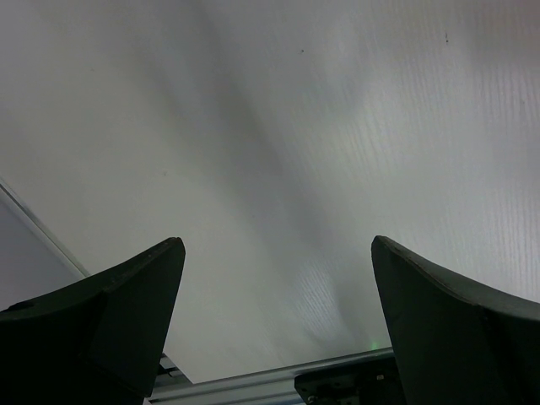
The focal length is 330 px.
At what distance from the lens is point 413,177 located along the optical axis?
23.9 centimetres

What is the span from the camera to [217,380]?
1.324ft

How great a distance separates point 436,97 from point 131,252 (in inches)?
10.92

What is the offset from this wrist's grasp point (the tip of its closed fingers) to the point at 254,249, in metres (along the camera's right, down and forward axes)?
(-0.018, 0.021, 0.137)

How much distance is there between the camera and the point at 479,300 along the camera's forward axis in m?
0.076

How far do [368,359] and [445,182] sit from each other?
218mm

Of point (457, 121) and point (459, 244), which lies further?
point (459, 244)

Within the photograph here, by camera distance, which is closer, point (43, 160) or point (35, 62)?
point (35, 62)

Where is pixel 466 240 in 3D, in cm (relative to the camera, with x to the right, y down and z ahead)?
(15.4, 3.0, 26.3)

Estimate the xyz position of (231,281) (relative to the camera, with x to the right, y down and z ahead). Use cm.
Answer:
(-4.0, 7.4, 31.0)

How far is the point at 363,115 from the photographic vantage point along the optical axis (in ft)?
0.718

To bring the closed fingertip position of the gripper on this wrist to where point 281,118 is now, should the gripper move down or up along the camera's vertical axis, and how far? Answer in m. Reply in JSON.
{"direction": "up", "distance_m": 0.077}

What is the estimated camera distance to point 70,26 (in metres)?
0.206

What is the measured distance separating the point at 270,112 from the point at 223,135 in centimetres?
3.8

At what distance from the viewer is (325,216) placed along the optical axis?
10.34 inches

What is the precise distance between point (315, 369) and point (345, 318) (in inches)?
3.63

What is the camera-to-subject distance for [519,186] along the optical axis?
0.771 ft

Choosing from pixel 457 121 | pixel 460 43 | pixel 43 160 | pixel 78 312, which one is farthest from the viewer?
pixel 43 160

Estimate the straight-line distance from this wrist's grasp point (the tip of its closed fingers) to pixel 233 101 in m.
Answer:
0.117

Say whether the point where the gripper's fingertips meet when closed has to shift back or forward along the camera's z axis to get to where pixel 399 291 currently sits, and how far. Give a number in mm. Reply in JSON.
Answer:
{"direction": "back", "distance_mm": 35}

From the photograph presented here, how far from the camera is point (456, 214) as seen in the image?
0.251 metres

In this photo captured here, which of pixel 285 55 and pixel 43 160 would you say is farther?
pixel 43 160

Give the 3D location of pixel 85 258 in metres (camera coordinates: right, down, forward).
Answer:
(-0.180, 0.053, 0.312)

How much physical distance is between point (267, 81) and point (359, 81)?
5.9 centimetres

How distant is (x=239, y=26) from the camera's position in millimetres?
198

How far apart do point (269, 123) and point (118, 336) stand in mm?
169

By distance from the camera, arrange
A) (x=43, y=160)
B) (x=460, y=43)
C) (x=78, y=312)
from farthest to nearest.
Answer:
1. (x=43, y=160)
2. (x=460, y=43)
3. (x=78, y=312)
